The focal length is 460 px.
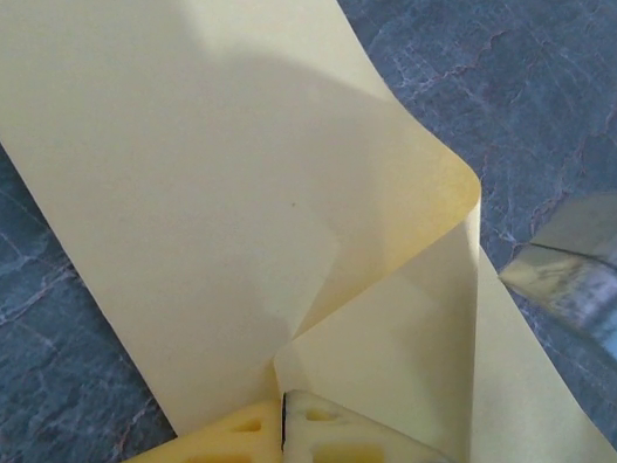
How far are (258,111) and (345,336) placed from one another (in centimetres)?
5.8

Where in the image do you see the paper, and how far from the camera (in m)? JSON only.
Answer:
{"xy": [173, 166], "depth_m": 0.099}

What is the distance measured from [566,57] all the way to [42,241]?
0.200 m

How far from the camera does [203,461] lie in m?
0.065

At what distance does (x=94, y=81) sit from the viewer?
3.76 inches

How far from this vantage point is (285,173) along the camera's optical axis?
0.365 ft

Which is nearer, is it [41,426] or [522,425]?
[41,426]

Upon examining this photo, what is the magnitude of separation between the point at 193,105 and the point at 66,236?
41mm

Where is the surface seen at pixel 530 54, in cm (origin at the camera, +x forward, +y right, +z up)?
(18.0, 8.4, 6.7)

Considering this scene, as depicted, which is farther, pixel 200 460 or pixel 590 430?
pixel 590 430

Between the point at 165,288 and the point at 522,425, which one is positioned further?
the point at 522,425

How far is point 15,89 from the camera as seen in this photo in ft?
0.290

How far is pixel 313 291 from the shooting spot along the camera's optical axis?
106mm

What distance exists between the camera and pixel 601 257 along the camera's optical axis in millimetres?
63

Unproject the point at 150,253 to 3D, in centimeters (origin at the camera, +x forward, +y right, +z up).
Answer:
(9.1, -3.2, -0.4)

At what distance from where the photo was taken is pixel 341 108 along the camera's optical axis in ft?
0.414

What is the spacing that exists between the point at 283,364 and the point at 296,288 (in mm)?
17

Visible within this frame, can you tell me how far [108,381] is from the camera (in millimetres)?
82
